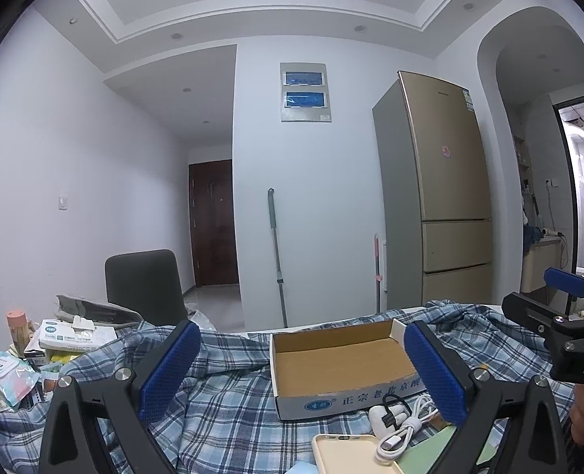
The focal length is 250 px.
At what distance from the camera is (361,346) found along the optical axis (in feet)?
1.332

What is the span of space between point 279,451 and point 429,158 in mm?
1242

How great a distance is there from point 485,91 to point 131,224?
10.912ft

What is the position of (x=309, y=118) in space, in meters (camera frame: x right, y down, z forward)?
(0.111, -0.784, 1.482)

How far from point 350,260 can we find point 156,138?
2.842m

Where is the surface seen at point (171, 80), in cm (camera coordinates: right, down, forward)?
(-116.2, -151.0, 178.7)

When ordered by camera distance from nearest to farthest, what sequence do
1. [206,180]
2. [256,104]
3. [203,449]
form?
1. [203,449]
2. [256,104]
3. [206,180]

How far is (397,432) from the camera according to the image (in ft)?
0.552

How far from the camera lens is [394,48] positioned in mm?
1501

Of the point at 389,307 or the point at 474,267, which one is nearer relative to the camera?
the point at 474,267

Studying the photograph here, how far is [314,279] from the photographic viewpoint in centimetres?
150.3

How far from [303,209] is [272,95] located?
0.820 m

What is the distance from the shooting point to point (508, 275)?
1.149 meters

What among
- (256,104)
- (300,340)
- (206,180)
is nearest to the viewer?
(300,340)

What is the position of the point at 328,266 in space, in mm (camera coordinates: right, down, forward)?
(225, 184, 1507)

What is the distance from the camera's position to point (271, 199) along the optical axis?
4.827ft

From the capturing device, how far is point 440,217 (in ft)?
3.394

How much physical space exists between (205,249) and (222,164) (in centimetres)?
149.1

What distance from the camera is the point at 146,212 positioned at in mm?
2506

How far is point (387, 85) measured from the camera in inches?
59.27

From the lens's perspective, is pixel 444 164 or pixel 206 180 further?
pixel 206 180

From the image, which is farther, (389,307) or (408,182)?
(389,307)

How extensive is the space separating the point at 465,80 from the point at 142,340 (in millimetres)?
2262
